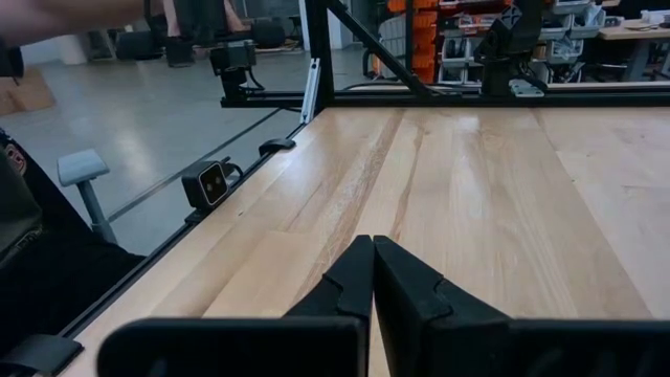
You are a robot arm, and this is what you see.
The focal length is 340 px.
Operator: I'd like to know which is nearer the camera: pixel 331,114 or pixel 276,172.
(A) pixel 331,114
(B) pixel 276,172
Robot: B
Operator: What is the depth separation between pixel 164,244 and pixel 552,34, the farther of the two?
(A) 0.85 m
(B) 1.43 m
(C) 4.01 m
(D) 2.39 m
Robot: B
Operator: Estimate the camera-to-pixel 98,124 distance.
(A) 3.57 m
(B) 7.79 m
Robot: A
